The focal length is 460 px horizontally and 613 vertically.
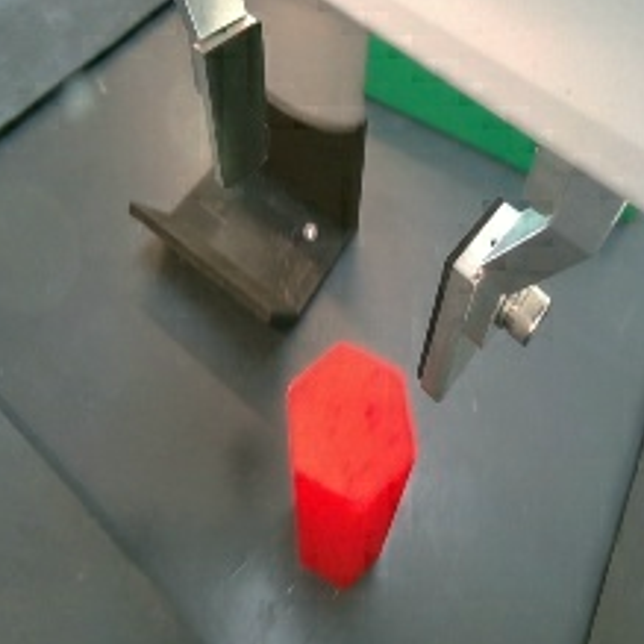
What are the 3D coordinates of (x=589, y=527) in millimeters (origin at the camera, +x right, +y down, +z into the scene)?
(149, 86, 255)

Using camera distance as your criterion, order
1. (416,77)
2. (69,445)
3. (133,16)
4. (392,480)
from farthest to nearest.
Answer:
(133,16) → (416,77) → (69,445) → (392,480)

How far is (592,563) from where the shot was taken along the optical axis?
24.7cm

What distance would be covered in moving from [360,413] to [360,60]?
344 millimetres

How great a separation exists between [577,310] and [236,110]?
0.889 ft

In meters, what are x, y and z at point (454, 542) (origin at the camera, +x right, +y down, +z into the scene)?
(0.072, 0.091, 0.250)

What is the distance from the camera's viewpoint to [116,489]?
25.8 centimetres

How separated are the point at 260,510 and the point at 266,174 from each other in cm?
19.5

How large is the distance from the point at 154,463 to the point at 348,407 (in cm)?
14.9

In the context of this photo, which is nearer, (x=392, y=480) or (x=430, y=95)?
(x=392, y=480)

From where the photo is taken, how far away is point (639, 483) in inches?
10.04

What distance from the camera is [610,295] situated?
0.324 m

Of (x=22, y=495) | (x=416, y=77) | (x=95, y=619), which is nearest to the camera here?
(x=95, y=619)

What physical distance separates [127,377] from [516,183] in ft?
1.020

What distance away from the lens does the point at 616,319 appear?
31.6 cm

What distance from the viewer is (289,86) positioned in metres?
0.422

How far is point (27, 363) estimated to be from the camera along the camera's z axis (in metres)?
0.293

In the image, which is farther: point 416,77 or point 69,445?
point 416,77

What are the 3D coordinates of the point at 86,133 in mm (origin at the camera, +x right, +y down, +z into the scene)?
(-203, -122, 391)

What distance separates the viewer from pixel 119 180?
0.367 metres

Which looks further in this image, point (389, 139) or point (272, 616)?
point (389, 139)

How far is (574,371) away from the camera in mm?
298

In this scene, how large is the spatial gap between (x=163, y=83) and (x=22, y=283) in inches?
7.44
